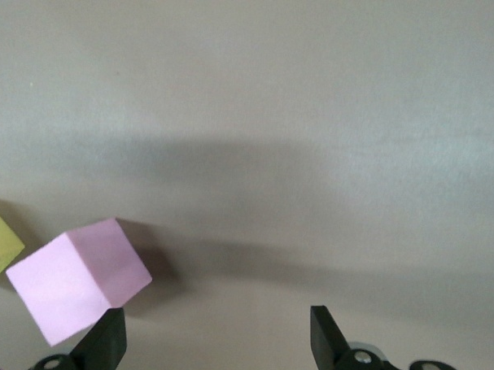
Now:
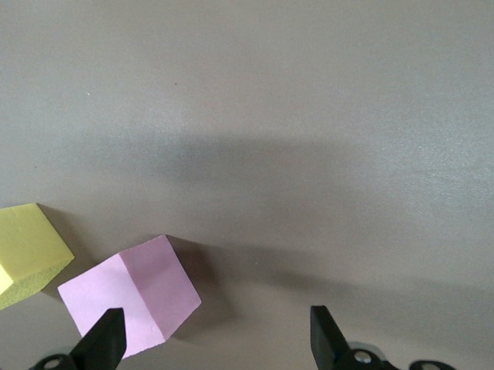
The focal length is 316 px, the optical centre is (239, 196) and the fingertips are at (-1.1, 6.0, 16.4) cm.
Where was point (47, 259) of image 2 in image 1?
out of view
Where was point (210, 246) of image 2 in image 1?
[159, 226]
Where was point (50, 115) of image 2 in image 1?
out of view
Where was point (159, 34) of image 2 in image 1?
[100, 27]
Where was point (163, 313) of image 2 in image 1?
[113, 288]
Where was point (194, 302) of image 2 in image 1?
[144, 279]
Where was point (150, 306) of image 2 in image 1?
[99, 282]
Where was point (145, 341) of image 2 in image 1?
[95, 314]
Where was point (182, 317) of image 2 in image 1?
[132, 292]
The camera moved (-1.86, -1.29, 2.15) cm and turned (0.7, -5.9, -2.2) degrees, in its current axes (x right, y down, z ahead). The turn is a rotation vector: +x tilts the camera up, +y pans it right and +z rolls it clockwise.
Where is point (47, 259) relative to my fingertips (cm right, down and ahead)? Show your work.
In image 1: out of view, so can't triangulate
Depth by eye ≈ 25.7 cm
Right of the camera ≈ -15.8 cm
Down from the camera ≈ 5.2 cm
Offset = (right, down, depth) - fingertips = (-15.8, 5.2, 25.7) - (-1.1, 6.0, 16.4) = (-14.7, -0.8, 9.3) cm
If I closed now, would that point be between the fingertips? no
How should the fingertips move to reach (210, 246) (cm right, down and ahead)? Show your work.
In image 1: (159, 226)
Lens distortion: small
Corrected for the turn = (159, 226) rotated by (-0.7, 5.9, 2.2) degrees = (192, 227)
Parallax in y = 227 - 246 = -19 px
Pixels from centre = 227 - 196 = 31 px
Depth = (focal length × move down - pixels from centre × move ahead) / parallax = (316 × (-1.29) - 31 × 2.15) / (-19) = (-407.64 - 66.65) / (-19) = -474.29 / (-19) = 25.0 cm
Right of the camera = (x - centre x) × depth / focal length = (210 - 239) × 25.0 / 316 = -2.3 cm
Down from the camera = (y - centre y) × depth / focal length = (246 - 196) × 25.0 / 316 = 4.0 cm
Offset = (right, down, depth) - fingertips = (-2.3, 4.0, 25.0) - (-1.1, 6.0, 16.4) = (-1.2, -2.0, 8.6) cm
If I closed now, would that point be between the fingertips? no
